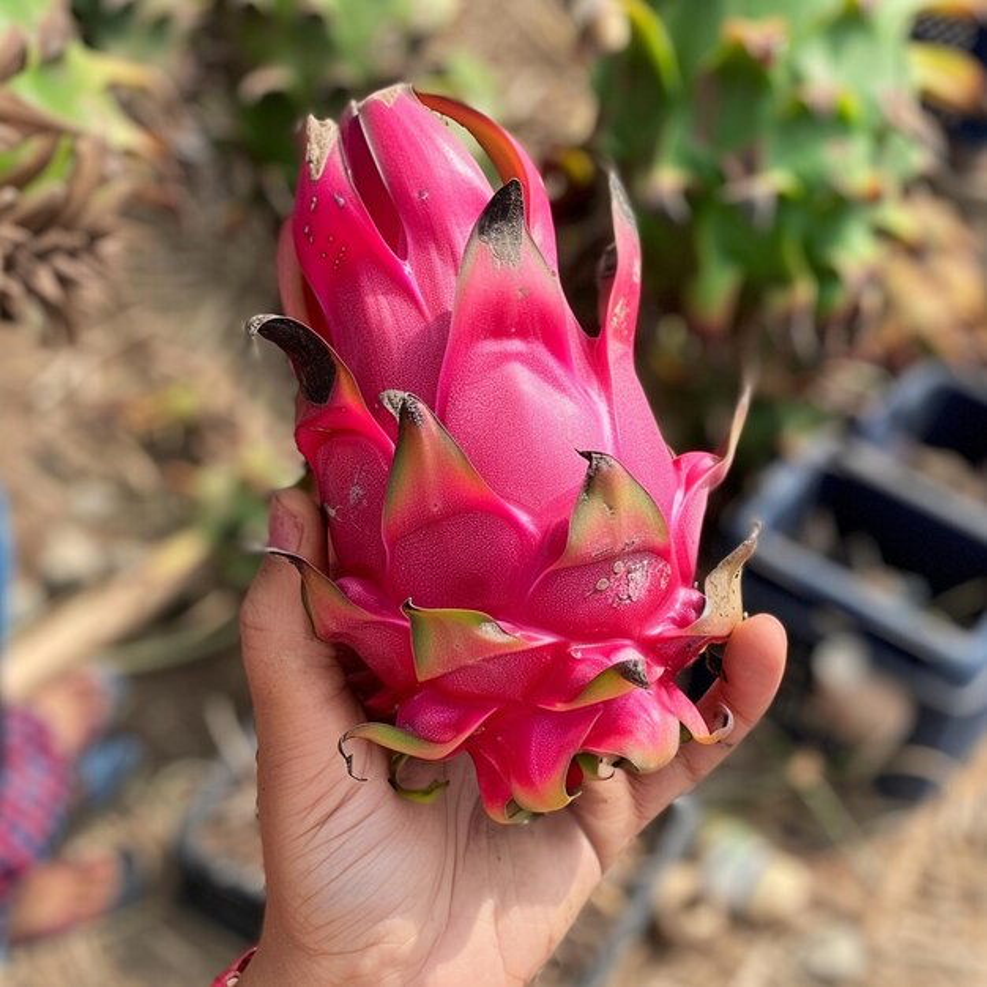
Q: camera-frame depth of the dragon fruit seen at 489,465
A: Approx. 42.0 cm.
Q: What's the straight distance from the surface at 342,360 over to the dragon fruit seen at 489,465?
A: Approx. 4.4 cm.
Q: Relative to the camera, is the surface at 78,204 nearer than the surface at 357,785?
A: No.
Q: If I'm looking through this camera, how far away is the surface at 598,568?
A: Approx. 41.1 cm.
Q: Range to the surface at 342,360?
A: Approx. 43.7 cm.
